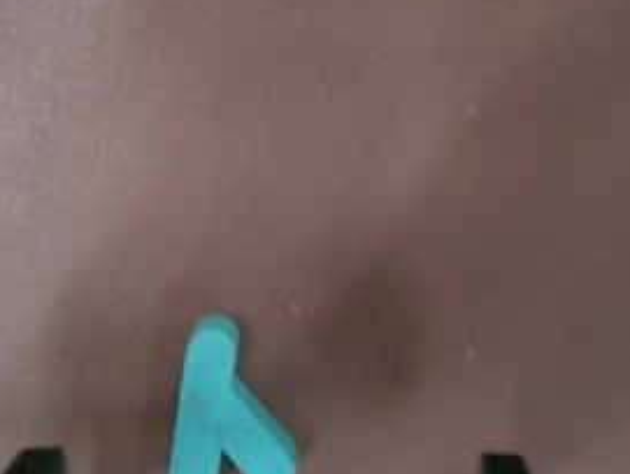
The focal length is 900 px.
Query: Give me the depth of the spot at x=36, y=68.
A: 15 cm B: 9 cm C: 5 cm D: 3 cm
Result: A
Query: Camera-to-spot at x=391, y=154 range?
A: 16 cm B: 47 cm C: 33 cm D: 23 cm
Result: A
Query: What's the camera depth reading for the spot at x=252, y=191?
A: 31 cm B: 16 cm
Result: B
